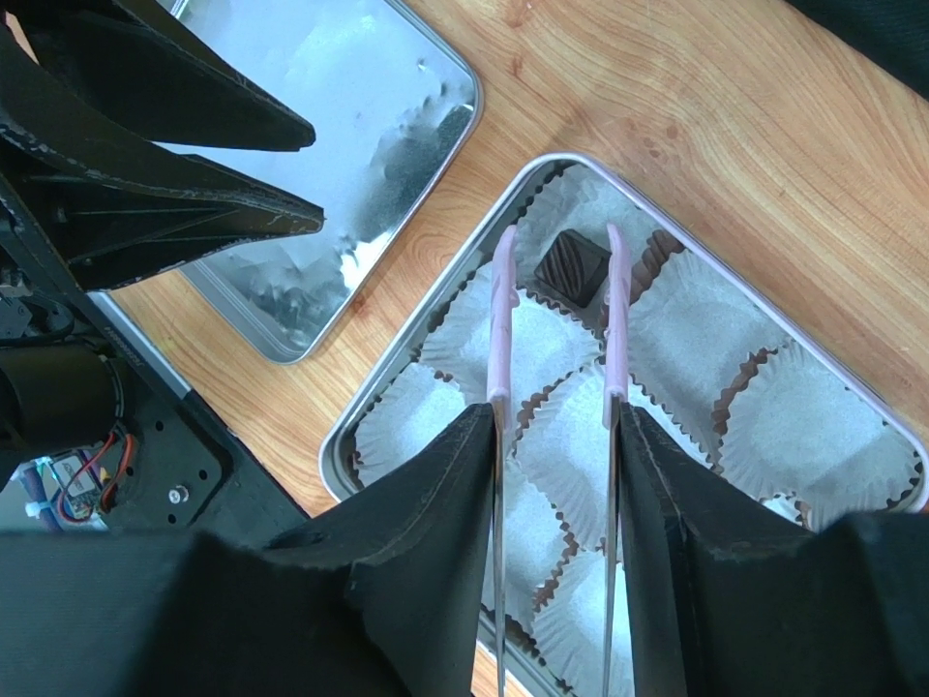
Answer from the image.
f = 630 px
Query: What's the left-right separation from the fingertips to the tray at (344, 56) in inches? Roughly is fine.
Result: left 4
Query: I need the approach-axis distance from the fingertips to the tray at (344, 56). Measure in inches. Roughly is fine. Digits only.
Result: 9
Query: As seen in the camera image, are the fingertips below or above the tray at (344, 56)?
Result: below
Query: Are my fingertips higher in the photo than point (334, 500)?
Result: yes
